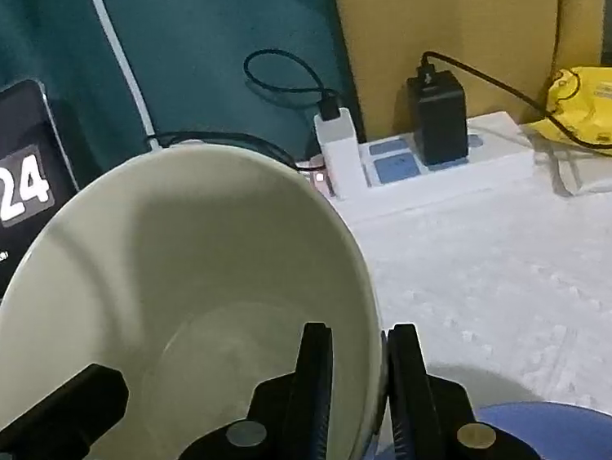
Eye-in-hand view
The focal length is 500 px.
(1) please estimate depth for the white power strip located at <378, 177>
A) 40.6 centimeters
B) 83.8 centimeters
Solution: A) 40.6 centimeters
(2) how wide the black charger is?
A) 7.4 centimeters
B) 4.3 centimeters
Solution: B) 4.3 centimeters
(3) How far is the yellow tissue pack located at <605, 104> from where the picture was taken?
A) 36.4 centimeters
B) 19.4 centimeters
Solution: A) 36.4 centimeters
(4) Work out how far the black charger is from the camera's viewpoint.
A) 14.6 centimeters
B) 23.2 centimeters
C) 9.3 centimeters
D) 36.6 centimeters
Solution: D) 36.6 centimeters
